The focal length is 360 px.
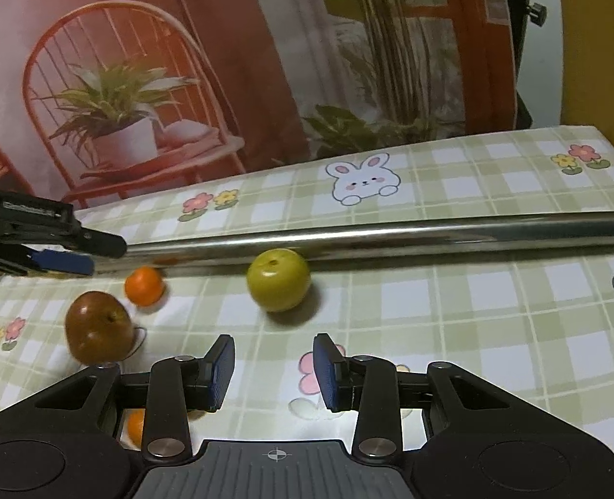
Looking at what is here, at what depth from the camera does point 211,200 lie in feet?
1.39

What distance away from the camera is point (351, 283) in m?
0.28

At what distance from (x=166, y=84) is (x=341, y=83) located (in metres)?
0.29

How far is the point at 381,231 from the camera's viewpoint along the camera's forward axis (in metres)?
0.27

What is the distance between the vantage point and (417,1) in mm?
425

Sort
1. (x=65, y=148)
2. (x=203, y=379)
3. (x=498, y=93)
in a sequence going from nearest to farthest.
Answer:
(x=203, y=379)
(x=498, y=93)
(x=65, y=148)

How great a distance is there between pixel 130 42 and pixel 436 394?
63.1 cm

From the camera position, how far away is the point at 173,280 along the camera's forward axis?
33.5cm

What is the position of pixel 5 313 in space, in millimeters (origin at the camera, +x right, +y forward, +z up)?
(-435, 381, -92)

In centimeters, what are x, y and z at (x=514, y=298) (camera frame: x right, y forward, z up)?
(15.0, 22.6, -3.3)

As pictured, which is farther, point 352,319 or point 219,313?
point 219,313

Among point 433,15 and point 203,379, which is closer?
point 203,379

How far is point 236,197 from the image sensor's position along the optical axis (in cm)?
41.2

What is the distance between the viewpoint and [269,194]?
1.307ft

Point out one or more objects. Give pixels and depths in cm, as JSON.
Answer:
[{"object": "rod", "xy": [432, 232], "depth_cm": 25.7}, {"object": "green fruit", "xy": [278, 280], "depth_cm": 25.1}, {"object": "brown-red fruit", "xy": [99, 326], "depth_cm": 24.9}]

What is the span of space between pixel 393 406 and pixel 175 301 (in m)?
0.28

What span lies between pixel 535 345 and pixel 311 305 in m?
0.17

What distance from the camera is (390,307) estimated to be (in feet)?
0.83
